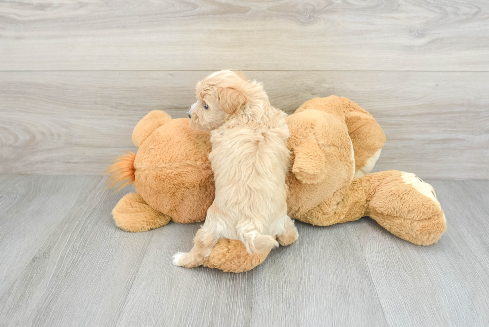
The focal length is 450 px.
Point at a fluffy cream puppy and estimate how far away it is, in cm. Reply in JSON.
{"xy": [241, 166], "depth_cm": 58.6}
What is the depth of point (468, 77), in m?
0.756
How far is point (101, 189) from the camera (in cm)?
83.7
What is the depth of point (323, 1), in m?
0.708
